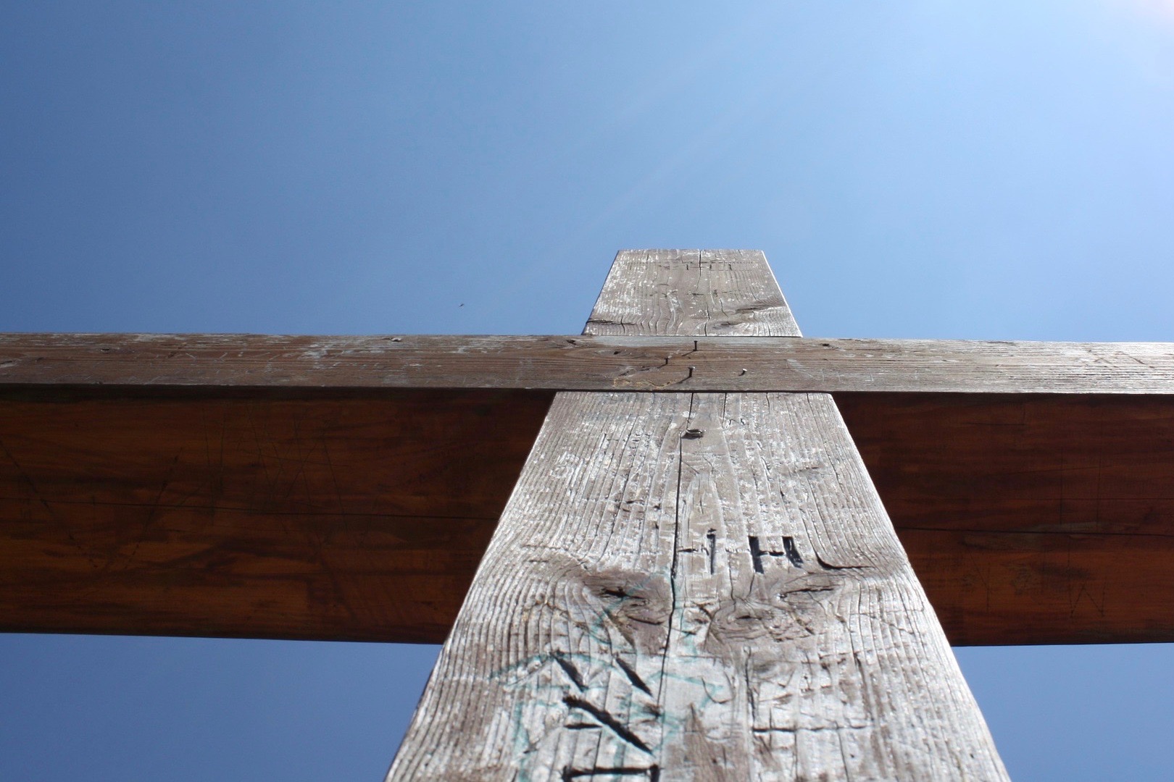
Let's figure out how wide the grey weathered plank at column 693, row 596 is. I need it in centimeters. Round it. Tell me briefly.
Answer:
Looks like 20 cm.
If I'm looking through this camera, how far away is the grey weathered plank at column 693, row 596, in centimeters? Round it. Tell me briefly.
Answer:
Looks like 48 cm.
